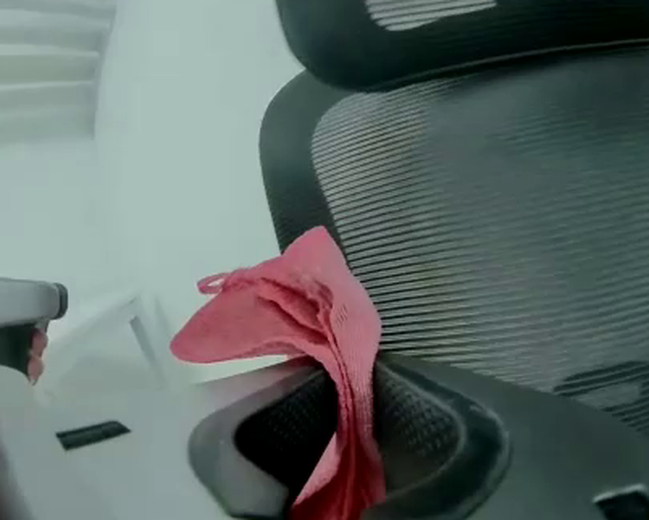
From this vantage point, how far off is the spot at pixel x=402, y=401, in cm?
8 centimeters
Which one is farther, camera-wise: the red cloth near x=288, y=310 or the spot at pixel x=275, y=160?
The spot at pixel x=275, y=160
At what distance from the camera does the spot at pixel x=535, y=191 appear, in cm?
10 centimeters
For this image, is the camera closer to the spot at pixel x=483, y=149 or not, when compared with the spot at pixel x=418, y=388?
No
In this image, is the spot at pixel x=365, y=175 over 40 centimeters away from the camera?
No
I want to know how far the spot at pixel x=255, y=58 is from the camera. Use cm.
30 centimeters
